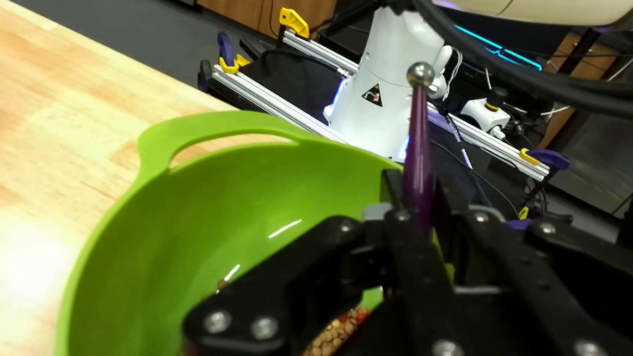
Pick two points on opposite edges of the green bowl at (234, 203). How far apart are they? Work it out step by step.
True size: about 14.7 cm
Edges: (57, 323), (309, 132)
Size in the image = sqrt((309 - 57)^2 + (323 - 132)^2) = 316 px
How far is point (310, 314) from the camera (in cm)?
10.3
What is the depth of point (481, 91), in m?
0.982
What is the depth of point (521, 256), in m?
0.099
